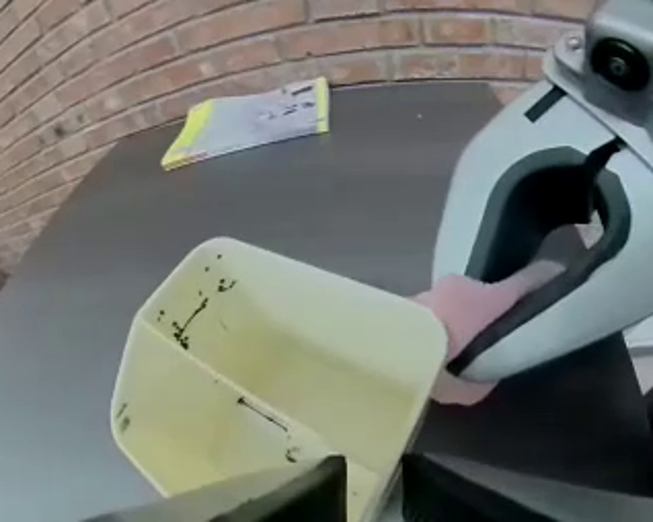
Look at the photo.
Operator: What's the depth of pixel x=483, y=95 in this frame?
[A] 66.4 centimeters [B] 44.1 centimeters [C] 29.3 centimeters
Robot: B
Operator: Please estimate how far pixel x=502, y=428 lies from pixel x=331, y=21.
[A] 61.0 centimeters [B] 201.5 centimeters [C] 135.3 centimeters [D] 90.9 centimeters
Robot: A
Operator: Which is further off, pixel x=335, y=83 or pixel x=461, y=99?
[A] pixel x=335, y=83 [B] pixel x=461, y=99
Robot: A
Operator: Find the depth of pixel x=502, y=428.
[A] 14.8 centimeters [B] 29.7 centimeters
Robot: A
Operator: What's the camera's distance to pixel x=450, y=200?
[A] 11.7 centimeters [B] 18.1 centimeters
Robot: A
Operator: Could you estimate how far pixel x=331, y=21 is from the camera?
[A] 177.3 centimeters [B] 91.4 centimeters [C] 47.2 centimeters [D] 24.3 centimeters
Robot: C
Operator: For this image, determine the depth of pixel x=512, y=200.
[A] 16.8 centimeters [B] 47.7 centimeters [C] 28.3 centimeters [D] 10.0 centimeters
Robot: D
